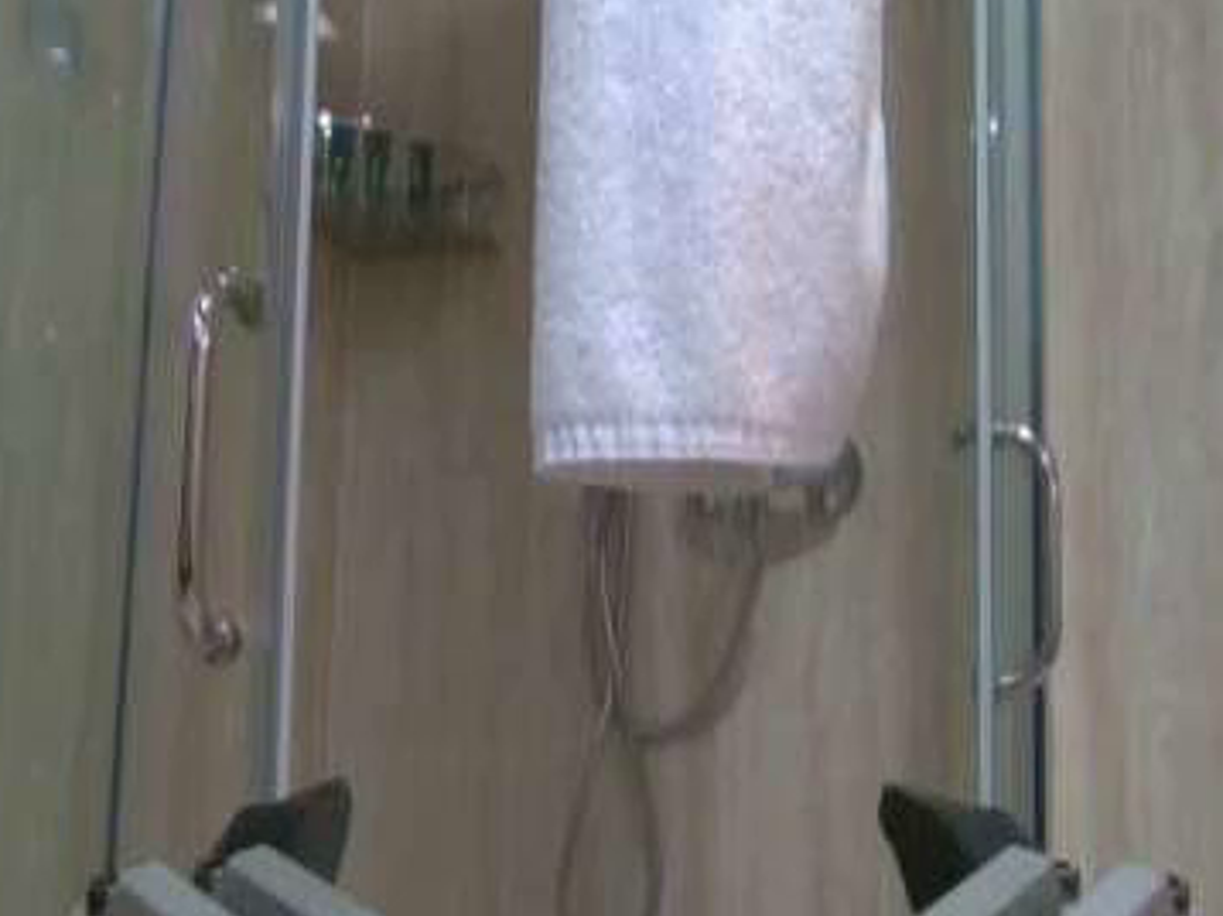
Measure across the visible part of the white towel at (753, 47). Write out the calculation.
True size ≈ 15.6 cm
Endpoints: (544, 42), (879, 51)
Size in the image = √((879 - 544)² + (51 - 42)²) = 335 px
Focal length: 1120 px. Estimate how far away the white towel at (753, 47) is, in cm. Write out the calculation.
Distance from the camera = focal length × true size / size in the image = 1120 × 15.6 / 335 = 52.2 cm
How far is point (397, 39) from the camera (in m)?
1.511
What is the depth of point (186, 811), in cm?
54.4
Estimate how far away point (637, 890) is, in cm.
125.3
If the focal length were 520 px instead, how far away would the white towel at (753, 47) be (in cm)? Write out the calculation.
Distance from the camera = focal length × true size / size in the image = 520 × 15.6 / 335 = 24.2 cm
